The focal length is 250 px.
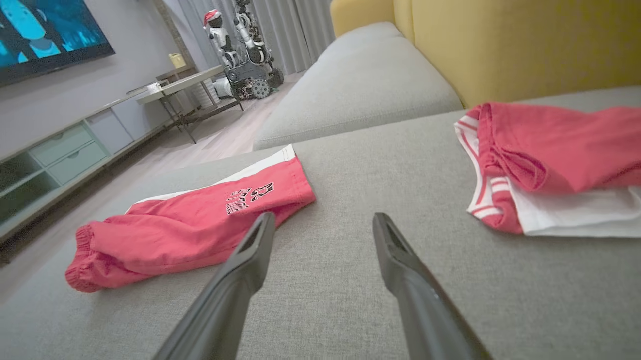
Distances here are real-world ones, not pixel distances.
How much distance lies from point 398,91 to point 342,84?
207 mm

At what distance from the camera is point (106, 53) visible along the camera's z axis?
2223mm

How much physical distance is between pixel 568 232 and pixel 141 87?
316.5 centimetres

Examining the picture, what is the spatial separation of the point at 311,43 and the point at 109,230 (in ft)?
11.959

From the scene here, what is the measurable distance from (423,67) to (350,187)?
65.2 centimetres

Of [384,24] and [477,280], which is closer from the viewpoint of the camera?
[477,280]

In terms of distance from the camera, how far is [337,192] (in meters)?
0.293

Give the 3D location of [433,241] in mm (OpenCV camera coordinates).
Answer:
(93, 35, 205)

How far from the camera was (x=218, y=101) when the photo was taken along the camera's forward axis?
130.85 inches

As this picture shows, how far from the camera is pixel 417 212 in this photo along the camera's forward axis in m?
0.232

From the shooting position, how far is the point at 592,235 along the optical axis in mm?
162

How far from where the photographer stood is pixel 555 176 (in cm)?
16.7

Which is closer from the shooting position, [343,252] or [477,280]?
[477,280]

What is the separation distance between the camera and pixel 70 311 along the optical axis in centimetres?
28.6

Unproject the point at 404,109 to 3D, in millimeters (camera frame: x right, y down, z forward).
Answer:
(193, -211, 570)

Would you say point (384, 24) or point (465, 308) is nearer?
point (465, 308)

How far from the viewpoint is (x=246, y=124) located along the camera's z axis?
2.123 m

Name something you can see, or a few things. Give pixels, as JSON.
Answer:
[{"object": "shorts", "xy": [190, 224]}]
